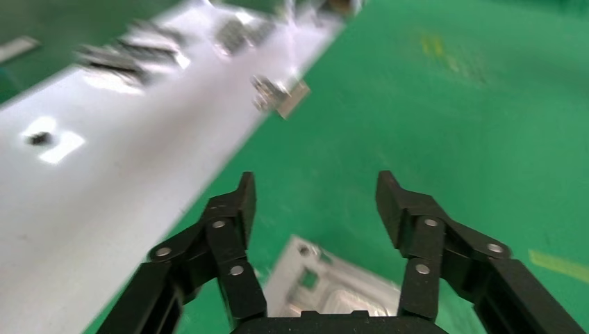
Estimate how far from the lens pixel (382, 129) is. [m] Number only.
0.354
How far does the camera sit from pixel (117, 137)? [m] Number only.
0.433
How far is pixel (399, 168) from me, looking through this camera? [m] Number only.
0.320
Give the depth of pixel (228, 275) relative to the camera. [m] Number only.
0.090
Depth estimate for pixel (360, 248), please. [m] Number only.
0.265
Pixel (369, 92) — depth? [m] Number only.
0.396
